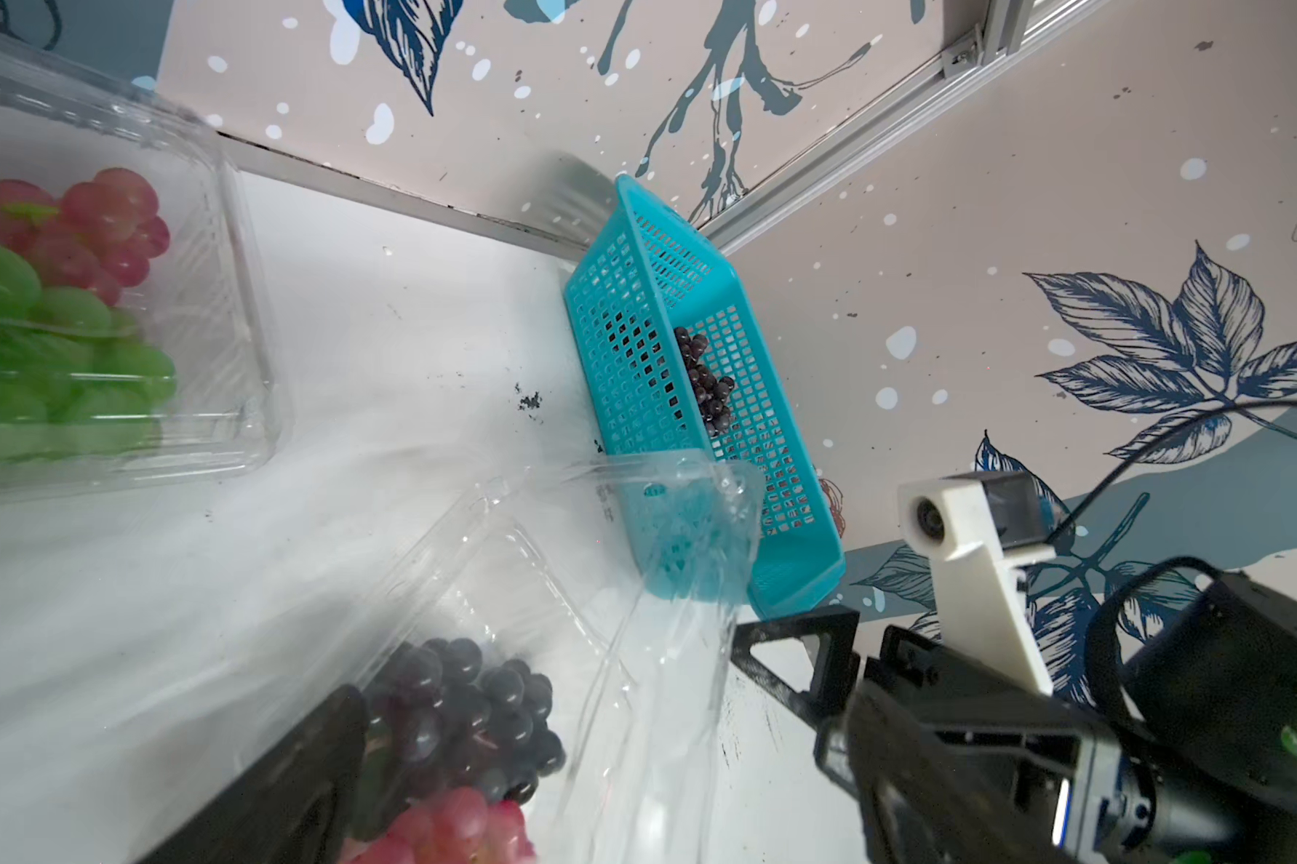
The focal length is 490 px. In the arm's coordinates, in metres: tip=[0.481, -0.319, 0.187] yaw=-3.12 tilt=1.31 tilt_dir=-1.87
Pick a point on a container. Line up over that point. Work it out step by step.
Container: pixel (70, 389)
Going straight down, the gripper lands at: (261, 777)
Error right in the picture ≈ -0.102 m
Error up in the picture ≈ 0.069 m
Picture right, in the arm's axes = (cos(yaw), sin(yaw)) = (cos(-3.12), sin(-3.12)) = (-1.000, -0.022)
Picture up, in the arm's axes = (-sin(yaw), cos(yaw)) = (0.022, -1.000)
Move = error right × picture right + error up × picture up = -0.102 × (-1.000, -0.022) + 0.069 × (0.022, -1.000) = (0.104, -0.067) m
Goal = tip + move = (0.481, -0.319) + (0.104, -0.067) = (0.585, -0.386) m
Length of the move = √(0.104² + (-0.067)²) = 0.124 m
Lined up before the move (within 0.02 m)? 0.124 ≥ 0.02, so no
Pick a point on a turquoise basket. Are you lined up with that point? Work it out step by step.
Turquoise basket: pixel (652, 283)
Going straight down, the gripper lands at: (261, 777)
Error right in the picture ≈ 0.109 m
Error up in the picture ≈ 0.289 m
Picture right, in the arm's axes = (cos(yaw), sin(yaw)) = (cos(-3.12), sin(-3.12)) = (-1.000, -0.022)
Picture up, in the arm's axes = (-sin(yaw), cos(yaw)) = (0.022, -1.000)
Move = error right × picture right + error up × picture up = 0.109 × (-1.000, -0.022) + 0.289 × (0.022, -1.000) = (-0.103, -0.291) m
Goal = tip + move = (0.481, -0.319) + (-0.103, -0.291) = (0.378, -0.610) m
Length of the move = √((-0.103)² + (-0.291)²) = 0.309 m
Lined up (within 0.02 m)? 0.309 ≥ 0.02, so no
